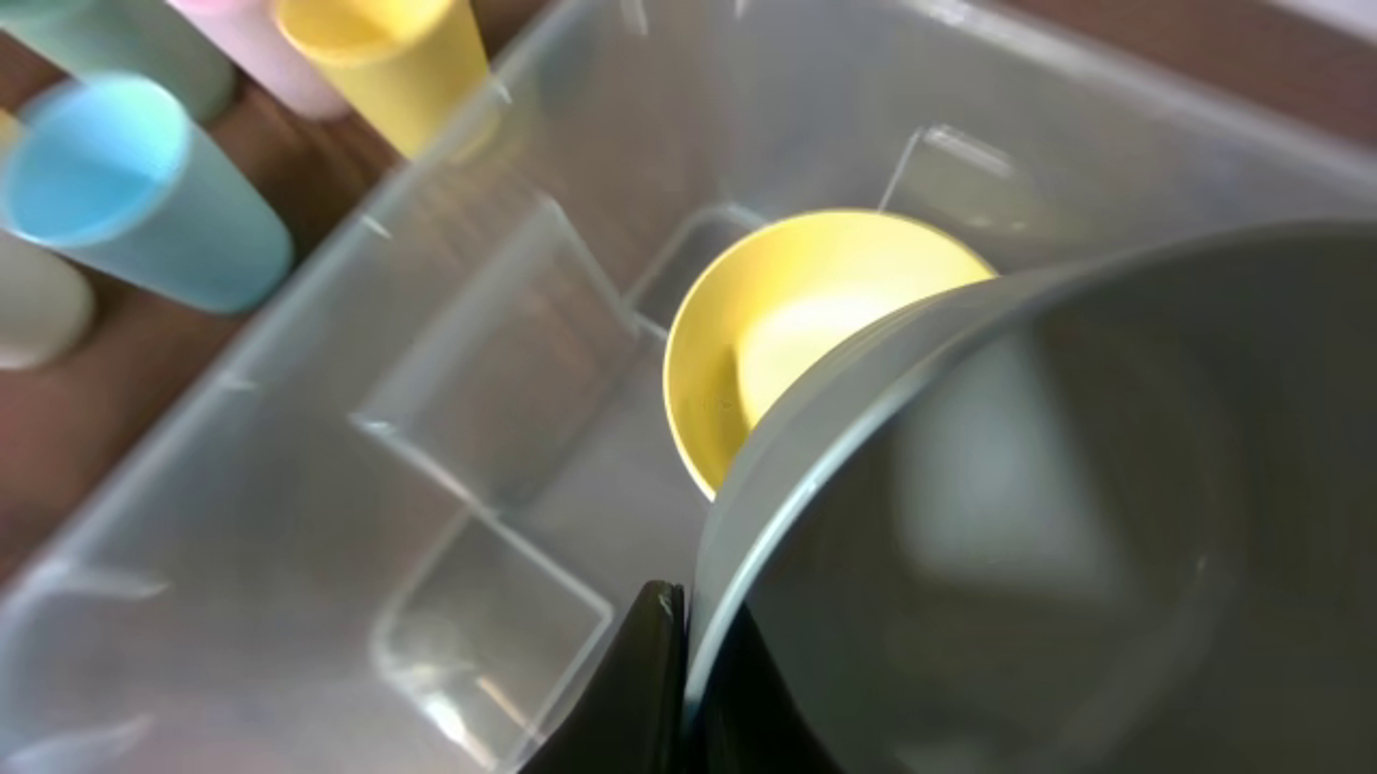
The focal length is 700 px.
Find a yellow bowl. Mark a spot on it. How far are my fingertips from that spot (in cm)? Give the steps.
Where the fingertips would meet: pixel (680, 640), depth ≈ 9.5 cm
Yellow bowl: pixel (833, 267), depth ≈ 26.4 cm
Ahead = object depth - fingertip depth = 26.4 - 9.5 = 16.9 cm
Right of the fingertips ≈ 5.7 cm
Down from the fingertips ≈ -7.9 cm
Straight-line distance = sqrt(ahead^2 + right^2 + down^2) = sqrt(16.9^2 + 5.7^2 + (-7.9)^2) = 19.5 cm
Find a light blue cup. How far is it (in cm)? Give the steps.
Pixel: (183, 211)
Edge pixels: (121, 279), (188, 116)
Span in pixels = sqrt((188 - 121)^2 + (279 - 116)^2) = 176 px
Actual span ≈ 7.0 cm
Distance from the camera = focal length * actual span / span in pixels = 700 * 7.0 / 176 = 27.8 cm
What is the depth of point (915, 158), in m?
0.217
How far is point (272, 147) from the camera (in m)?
0.360
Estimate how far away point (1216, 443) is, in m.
0.121
